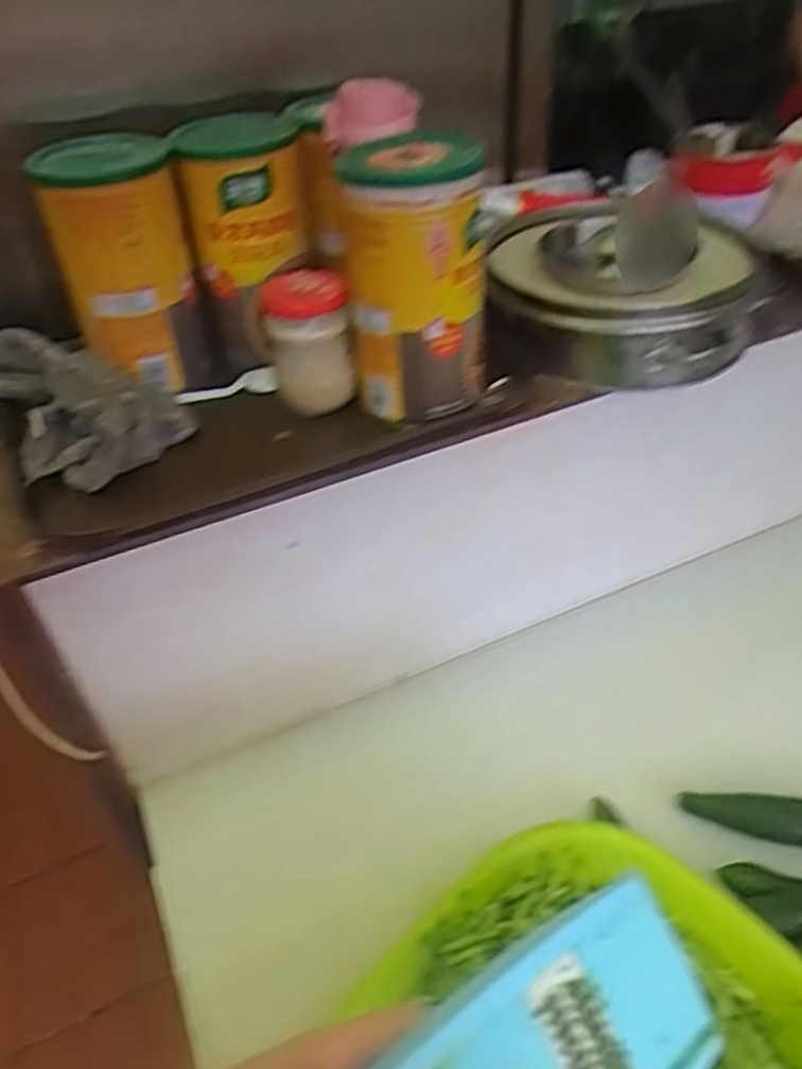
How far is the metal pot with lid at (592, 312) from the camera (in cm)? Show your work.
Edges: (486, 291), (755, 291)
Actual span ≈ 23.2 cm
Apparent span = 755 - 486 = 269 px
Focal length ≈ 770 px
Depth = focal length × actual span / apparent span = 770 × 23.2 / 269 = 66.4 cm
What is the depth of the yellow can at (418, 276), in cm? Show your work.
Edges: (410, 132), (409, 424)
Actual span ≈ 21.2 cm
Apparent span = √((410 - 409)² + (424 - 132)²) = 292 px
Depth = focal length × actual span / apparent span = 770 × 21.2 / 292 = 55.9 cm
